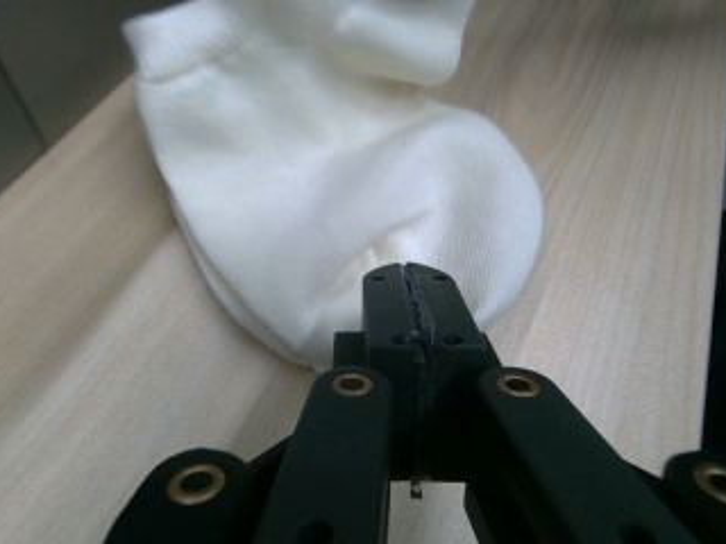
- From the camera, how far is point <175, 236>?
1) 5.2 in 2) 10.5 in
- 1) 5.2 in
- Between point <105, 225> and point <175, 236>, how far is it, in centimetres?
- 1.9 cm
